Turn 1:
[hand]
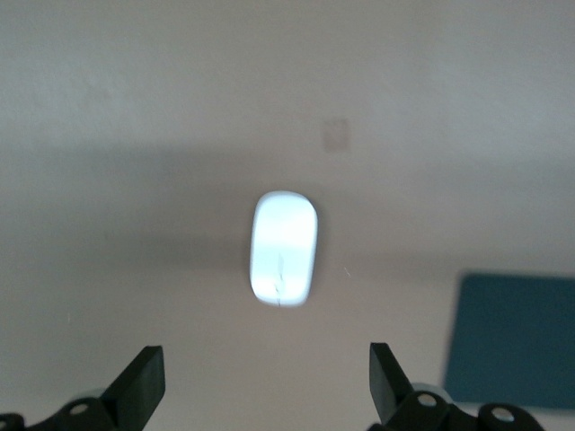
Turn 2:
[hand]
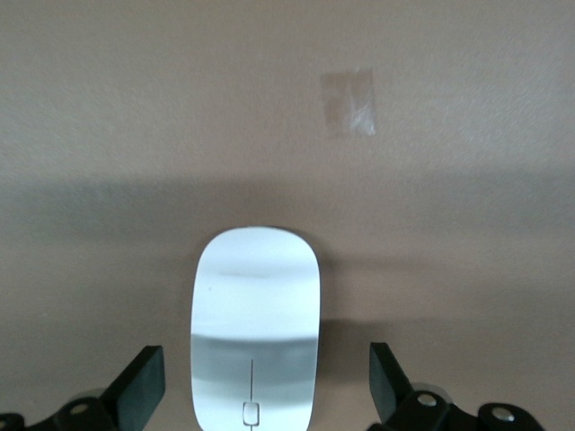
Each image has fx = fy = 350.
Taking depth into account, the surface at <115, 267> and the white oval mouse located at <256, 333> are eight centimetres apart.
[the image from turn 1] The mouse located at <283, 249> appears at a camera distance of thirty-four centimetres.
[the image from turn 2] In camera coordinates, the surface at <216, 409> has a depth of seventeen centimetres.
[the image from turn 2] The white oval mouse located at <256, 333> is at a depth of sixteen centimetres.
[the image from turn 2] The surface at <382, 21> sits fifteen centimetres from the camera.
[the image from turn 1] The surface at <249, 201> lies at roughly thirty-four centimetres from the camera.
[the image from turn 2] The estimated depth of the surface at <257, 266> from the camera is sixteen centimetres.
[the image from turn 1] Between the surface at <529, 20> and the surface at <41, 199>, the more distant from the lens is the surface at <41, 199>.
